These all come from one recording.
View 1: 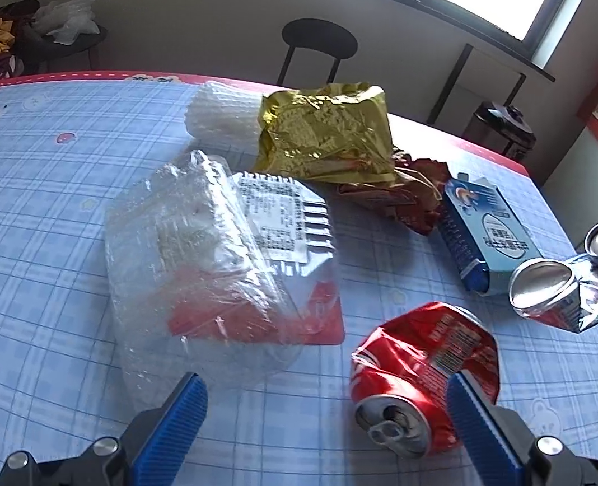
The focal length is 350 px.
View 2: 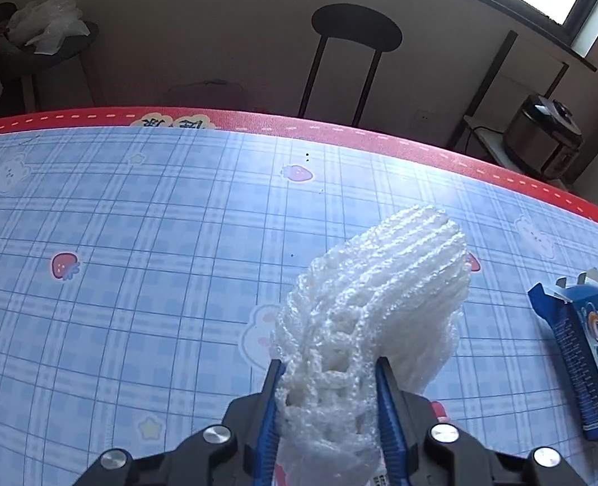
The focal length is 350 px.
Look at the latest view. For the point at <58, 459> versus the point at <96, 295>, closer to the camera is the point at <58, 459>.
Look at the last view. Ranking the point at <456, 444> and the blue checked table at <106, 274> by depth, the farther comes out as the blue checked table at <106, 274>.
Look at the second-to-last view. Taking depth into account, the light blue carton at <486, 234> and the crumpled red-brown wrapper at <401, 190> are 4.0 inches apart.
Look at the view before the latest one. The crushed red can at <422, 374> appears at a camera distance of 7.0 inches.
